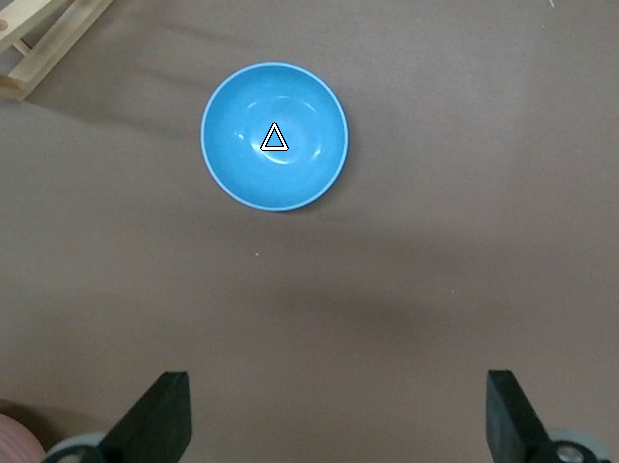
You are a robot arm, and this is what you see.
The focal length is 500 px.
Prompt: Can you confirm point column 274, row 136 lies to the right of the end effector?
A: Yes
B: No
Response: B

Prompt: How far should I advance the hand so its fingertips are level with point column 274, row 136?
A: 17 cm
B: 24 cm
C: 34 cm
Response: C

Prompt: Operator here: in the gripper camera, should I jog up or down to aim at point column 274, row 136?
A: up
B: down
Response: A

